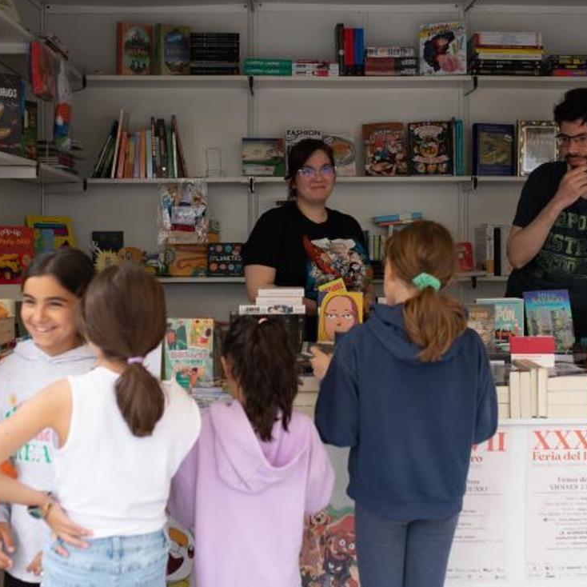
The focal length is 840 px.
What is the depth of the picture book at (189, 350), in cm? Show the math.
Endpoints: (190, 318), (190, 392)
Real size ≈ 23.1 cm
Apparent size = 392 - 318 = 74 px
Depth = focal length · real size / apparent size = 840 · 23.1 / 74 = 262.2 cm
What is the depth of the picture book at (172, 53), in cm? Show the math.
Endpoints: (172, 24), (172, 75)
Real size ≈ 29.0 cm
Apparent size = 75 - 24 = 51 px
Depth = focal length · real size / apparent size = 840 · 29.0 / 51 = 477.6 cm
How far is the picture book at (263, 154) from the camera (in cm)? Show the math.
Endpoints: (240, 157), (286, 157)
Real size ≈ 26.2 cm
Apparent size = 286 - 240 = 46 px
Depth = focal length · real size / apparent size = 840 · 26.2 / 46 = 478.4 cm
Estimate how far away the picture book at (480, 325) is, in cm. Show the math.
Endpoints: (486, 304), (490, 352)
Real size ≈ 15.6 cm
Apparent size = √((490 - 486)² + (352 - 304)²) = 48 px
Depth = focal length · real size / apparent size = 840 · 15.6 / 48 = 273.0 cm
